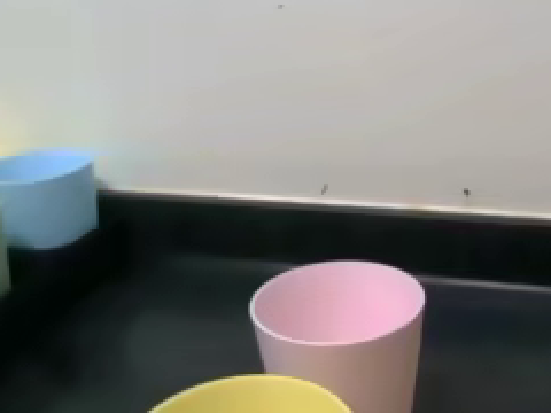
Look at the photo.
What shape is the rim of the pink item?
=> Round
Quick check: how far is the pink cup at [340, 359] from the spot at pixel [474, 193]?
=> From the pink cup at [340, 359] to the spot at pixel [474, 193] it is 0.248 m.
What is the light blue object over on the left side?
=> It looks like a light blue plastic cup.
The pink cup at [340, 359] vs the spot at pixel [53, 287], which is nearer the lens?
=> Checking the pink cup at [340, 359] against the spot at pixel [53, 287], the one with less depth is the pink cup at [340, 359].
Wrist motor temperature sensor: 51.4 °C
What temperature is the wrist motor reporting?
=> 51.4 °C
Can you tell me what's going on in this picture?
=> Pink, yellow and light blue cups are seen around a black surface in front of a pale wall.
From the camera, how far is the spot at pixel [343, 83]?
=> From the lens, the spot at pixel [343, 83] is about 0.521 m away.
